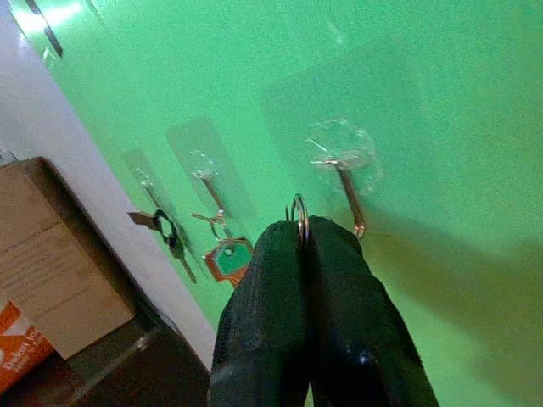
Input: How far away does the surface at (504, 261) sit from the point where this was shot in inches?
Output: 3.3 inches
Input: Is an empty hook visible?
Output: Yes
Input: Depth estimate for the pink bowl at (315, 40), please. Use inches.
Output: Not in frame
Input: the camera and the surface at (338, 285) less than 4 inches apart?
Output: Yes
